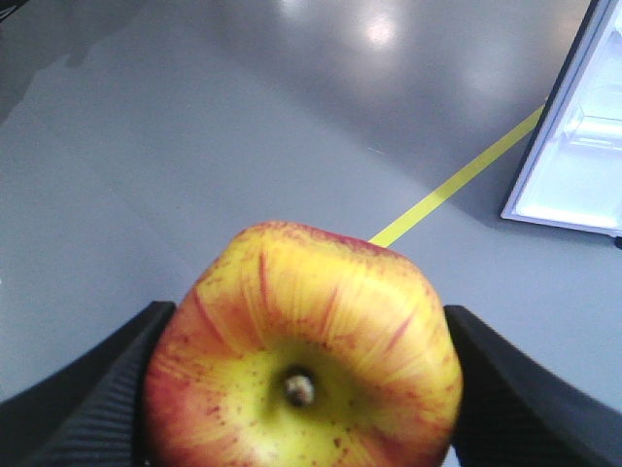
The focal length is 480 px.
What's nearer the camera in this picture, the surface at (23, 118) or the surface at (82, 266)?
=> The surface at (82, 266)
Which of the surface at (25, 268) or the surface at (603, 92) is the shorter distance from the camera?
=> The surface at (603, 92)
is the surface at (272, 23) more distant from the lens than the surface at (594, 43)
Answer yes or no.
=> Yes
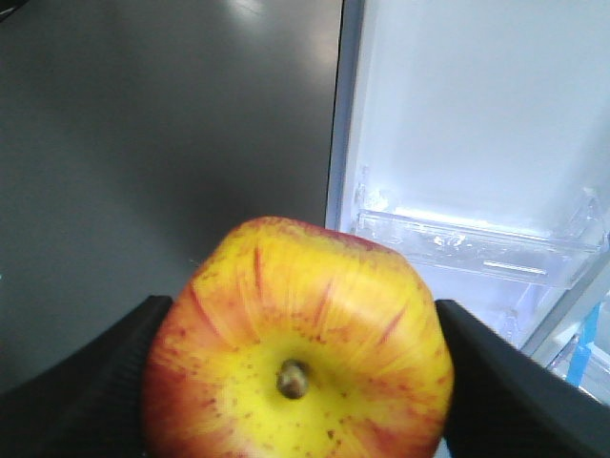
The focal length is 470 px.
What's nearer the camera in this picture, the surface at (435, 153) or the surface at (349, 426)?
=> The surface at (349, 426)
Which of the surface at (584, 209) or the surface at (43, 241) is the shorter distance from the camera?
=> The surface at (584, 209)
is the surface at (348, 359) more distant from the lens than the surface at (116, 293)
Answer yes or no.
=> No
